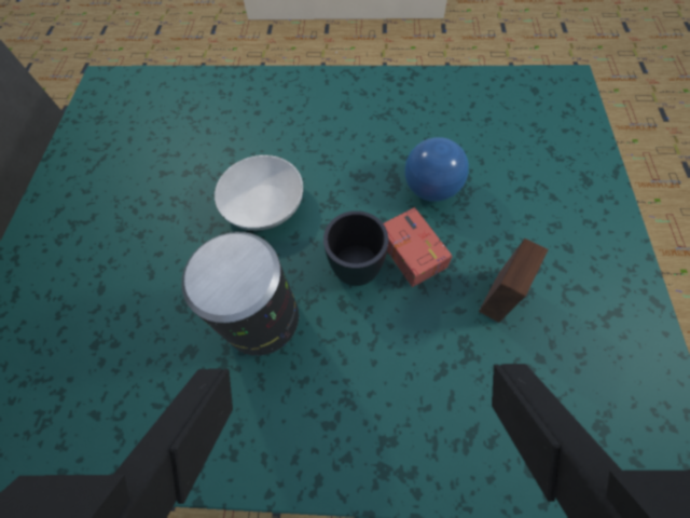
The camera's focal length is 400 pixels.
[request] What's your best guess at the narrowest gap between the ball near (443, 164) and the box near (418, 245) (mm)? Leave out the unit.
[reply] 17
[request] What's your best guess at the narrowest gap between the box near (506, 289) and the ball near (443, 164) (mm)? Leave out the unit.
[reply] 88
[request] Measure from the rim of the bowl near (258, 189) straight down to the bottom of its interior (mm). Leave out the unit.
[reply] 25
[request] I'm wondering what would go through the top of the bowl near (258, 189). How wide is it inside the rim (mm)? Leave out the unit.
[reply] 93
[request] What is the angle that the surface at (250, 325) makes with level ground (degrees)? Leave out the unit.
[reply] 90
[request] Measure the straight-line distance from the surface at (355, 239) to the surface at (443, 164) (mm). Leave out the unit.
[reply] 115
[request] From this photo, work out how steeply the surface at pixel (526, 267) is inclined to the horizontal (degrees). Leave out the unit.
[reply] 0
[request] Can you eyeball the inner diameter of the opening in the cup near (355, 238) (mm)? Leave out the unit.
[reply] 52
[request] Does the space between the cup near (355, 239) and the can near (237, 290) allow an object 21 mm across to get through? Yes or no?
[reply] Yes
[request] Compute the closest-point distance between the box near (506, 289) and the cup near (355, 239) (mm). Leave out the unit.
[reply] 100
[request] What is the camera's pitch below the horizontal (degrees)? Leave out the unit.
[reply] 63
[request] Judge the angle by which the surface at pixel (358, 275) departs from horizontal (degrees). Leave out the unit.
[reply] 86
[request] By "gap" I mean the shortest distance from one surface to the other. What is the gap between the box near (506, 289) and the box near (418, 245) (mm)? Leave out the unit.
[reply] 47
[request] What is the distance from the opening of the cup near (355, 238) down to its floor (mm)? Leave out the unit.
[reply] 52
